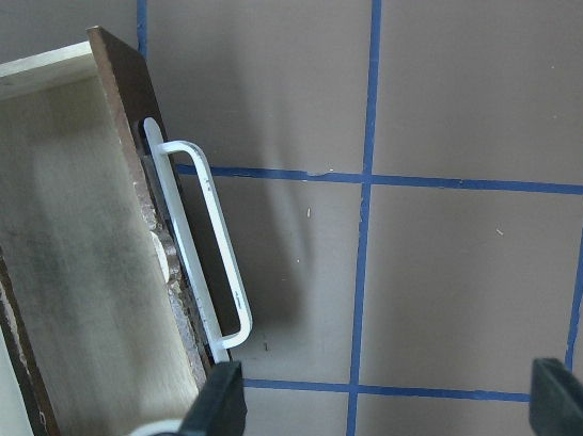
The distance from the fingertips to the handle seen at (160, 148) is 11.1 inches.
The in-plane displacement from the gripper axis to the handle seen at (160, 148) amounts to 6.1 inches to the left and 2.8 inches up.
